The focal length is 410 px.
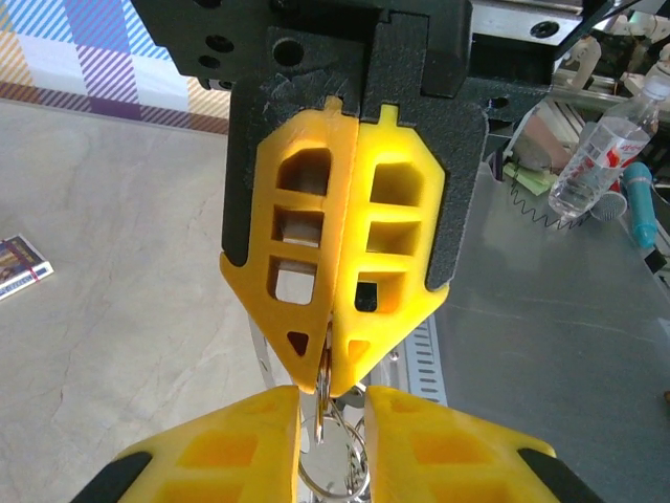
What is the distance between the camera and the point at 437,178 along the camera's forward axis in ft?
0.277

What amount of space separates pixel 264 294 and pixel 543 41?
8.8cm

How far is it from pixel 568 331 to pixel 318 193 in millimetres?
545

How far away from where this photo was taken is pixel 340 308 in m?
0.089

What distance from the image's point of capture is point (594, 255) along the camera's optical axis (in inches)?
25.19

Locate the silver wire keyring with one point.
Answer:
(333, 477)

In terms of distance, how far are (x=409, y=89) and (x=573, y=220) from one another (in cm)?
71.8

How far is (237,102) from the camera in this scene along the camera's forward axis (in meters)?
0.080

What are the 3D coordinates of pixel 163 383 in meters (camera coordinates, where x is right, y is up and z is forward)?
(-0.160, -0.126, 0.396)

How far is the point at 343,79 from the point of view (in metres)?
0.082

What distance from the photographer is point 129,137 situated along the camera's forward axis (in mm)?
641

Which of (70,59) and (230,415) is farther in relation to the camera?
(70,59)

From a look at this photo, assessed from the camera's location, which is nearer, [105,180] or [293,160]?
[293,160]

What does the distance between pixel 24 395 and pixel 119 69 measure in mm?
549

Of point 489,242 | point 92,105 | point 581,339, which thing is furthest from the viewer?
point 92,105

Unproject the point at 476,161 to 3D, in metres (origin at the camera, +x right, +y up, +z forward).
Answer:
(0.030, 0.019, 0.084)

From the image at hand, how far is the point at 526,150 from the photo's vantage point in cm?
73.9

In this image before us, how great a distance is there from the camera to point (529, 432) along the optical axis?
1.396ft
